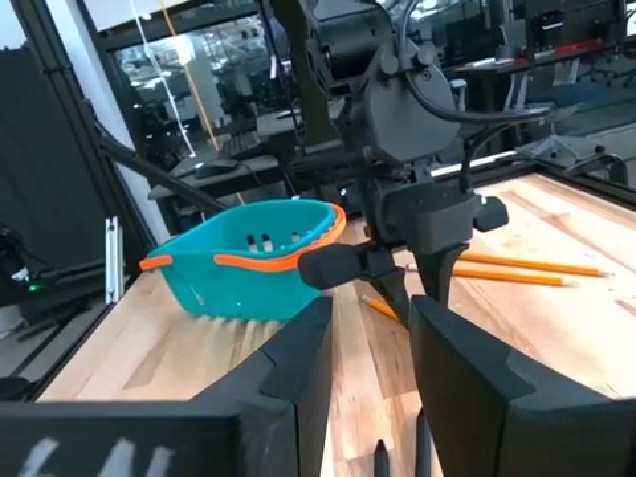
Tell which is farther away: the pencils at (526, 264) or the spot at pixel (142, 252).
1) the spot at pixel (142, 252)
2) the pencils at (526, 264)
1)
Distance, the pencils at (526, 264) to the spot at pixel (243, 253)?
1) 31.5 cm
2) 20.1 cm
1)
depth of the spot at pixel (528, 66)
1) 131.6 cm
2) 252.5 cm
2)
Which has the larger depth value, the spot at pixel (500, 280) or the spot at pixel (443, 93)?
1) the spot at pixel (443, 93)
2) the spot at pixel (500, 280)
2)
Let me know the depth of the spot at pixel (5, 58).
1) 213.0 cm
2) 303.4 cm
1)
